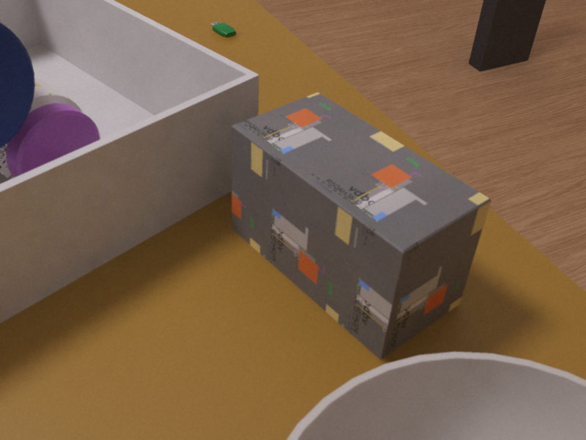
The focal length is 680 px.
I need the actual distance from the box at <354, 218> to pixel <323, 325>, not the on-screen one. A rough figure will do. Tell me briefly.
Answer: About 7 centimetres apart.
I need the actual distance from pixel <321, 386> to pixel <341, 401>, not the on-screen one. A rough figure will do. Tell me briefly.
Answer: About 8 centimetres apart.
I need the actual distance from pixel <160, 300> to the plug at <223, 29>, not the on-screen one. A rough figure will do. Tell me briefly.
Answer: About 33 centimetres apart.
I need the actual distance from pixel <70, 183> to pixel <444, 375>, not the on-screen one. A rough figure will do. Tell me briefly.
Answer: About 20 centimetres apart.
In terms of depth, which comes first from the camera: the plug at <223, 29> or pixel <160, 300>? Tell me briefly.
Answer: Pixel <160, 300> is closer to the camera.
